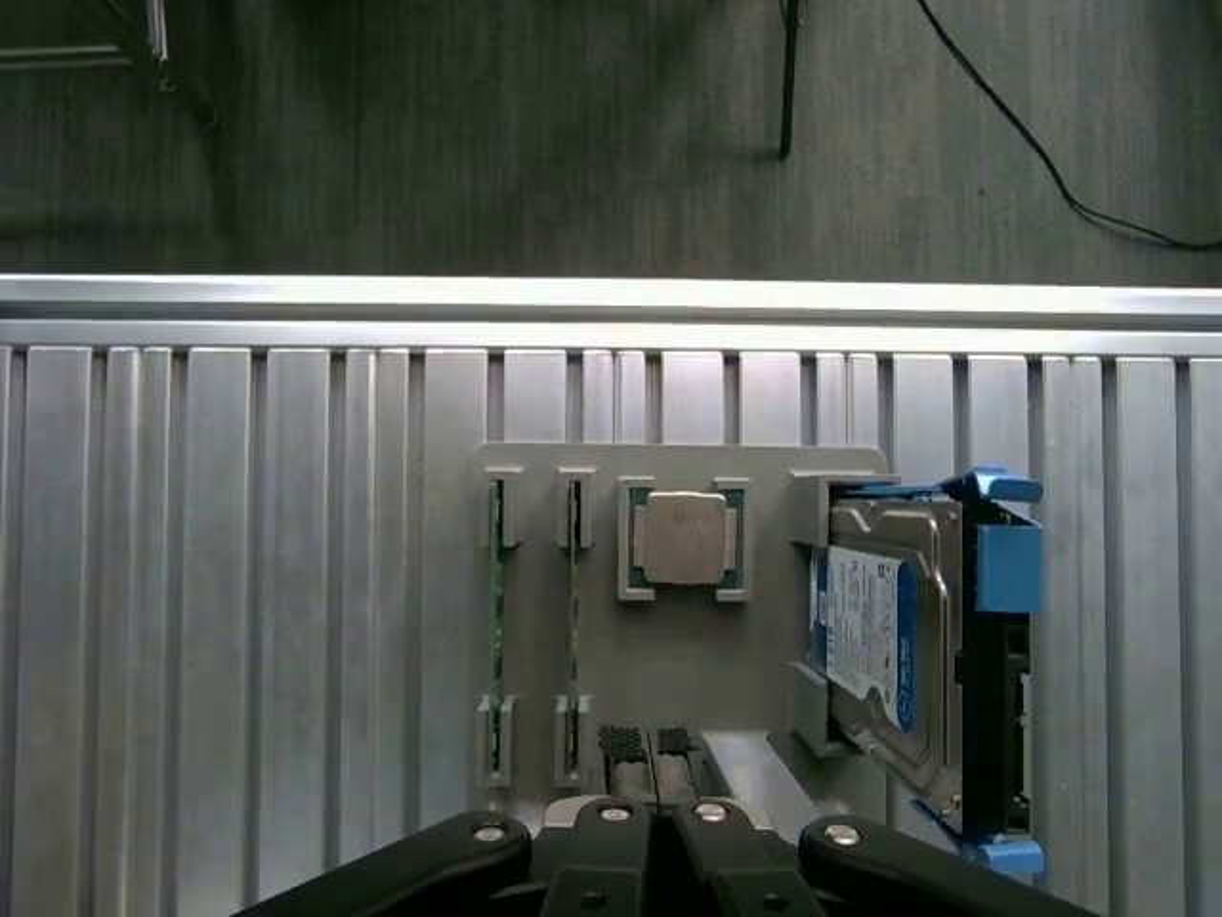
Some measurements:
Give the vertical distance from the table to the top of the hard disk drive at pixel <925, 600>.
161 mm
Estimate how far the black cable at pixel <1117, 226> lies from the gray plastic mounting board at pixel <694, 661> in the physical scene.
1350 mm
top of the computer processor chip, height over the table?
151 mm
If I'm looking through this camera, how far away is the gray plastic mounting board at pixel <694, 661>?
371 mm
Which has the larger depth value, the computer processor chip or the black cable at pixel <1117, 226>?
The black cable
